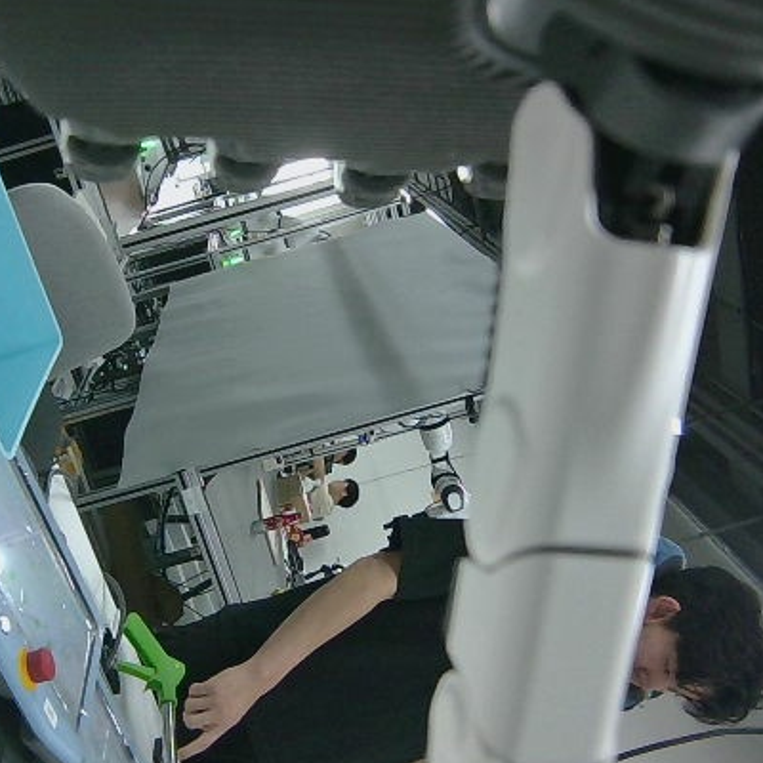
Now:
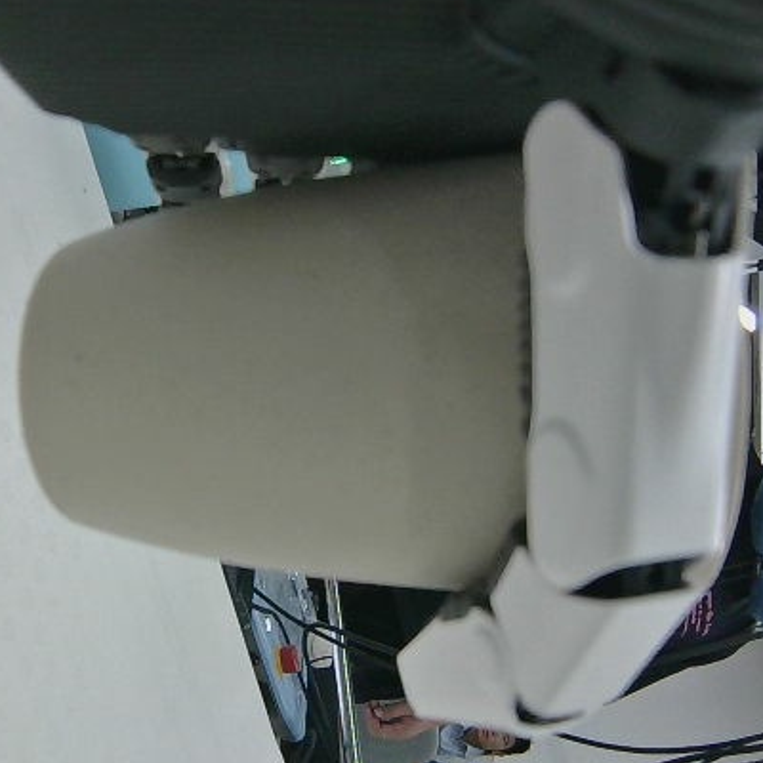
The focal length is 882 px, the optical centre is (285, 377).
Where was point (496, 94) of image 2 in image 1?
on the gripper
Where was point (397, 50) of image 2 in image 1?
on the gripper
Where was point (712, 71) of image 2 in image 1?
on the gripper
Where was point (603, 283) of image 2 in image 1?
moved
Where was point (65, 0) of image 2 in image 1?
on the gripper
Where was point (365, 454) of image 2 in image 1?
out of view
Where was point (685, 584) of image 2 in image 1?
on the gripper
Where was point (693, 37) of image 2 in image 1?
on the gripper
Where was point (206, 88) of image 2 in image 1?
on the gripper
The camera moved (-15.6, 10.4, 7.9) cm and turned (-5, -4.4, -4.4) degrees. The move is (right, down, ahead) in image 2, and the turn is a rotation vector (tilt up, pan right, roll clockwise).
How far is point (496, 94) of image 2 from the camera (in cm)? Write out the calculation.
Same point in image 1: it moves with the camera, so can't triangulate
Depth by eye ≈ 8.6 cm
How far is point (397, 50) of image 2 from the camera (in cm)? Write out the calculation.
Same point in image 1: it moves with the camera, so can't triangulate
Depth by eye ≈ 8.0 cm
